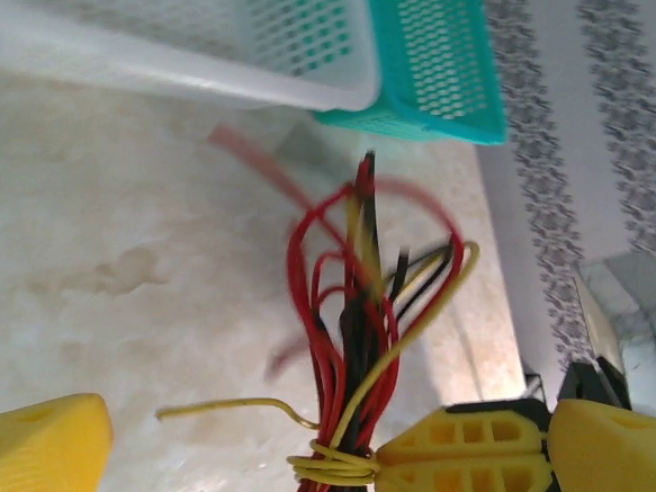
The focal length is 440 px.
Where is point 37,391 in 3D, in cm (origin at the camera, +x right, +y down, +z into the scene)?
(-15.2, 7.6, 22.6)

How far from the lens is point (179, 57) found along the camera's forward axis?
8.08 inches

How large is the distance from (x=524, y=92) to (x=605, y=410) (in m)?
0.75

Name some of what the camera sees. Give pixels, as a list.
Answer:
- cables (350, 367)

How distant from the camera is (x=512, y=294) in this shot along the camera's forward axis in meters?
0.77

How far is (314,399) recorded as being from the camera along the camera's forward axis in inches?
14.43

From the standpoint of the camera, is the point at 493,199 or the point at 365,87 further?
the point at 493,199

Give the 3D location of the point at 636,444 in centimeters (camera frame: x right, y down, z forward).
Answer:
(5.0, 3.2, 7.0)

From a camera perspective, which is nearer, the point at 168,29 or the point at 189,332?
the point at 189,332

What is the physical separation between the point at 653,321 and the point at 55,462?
0.14 metres

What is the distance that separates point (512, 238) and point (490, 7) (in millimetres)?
390

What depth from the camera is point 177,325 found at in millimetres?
290

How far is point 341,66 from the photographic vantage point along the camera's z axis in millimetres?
332

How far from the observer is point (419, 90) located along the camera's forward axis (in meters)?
0.57

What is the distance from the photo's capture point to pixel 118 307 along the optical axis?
0.27 m

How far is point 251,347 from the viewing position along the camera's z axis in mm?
330

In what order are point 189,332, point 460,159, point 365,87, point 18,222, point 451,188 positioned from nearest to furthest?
point 18,222, point 189,332, point 365,87, point 451,188, point 460,159

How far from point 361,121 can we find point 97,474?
1.208 feet
